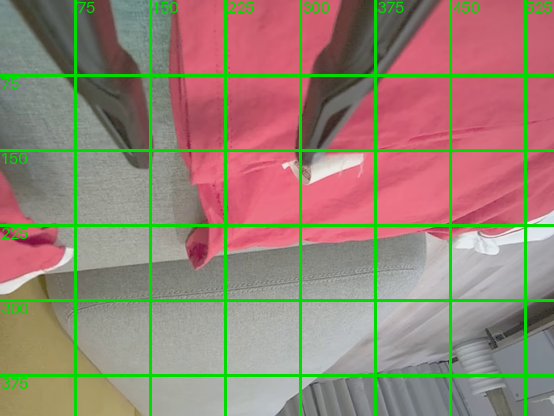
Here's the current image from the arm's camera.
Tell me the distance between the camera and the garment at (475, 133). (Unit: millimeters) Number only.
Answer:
181
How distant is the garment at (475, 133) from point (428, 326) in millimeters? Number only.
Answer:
2430
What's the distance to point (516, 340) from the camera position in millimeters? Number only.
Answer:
2509
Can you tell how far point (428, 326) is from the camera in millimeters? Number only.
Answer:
2342
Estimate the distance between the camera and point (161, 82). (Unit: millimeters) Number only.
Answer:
140
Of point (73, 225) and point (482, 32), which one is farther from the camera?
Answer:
point (73, 225)
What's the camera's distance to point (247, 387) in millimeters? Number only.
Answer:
827
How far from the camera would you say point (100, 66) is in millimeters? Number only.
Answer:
67
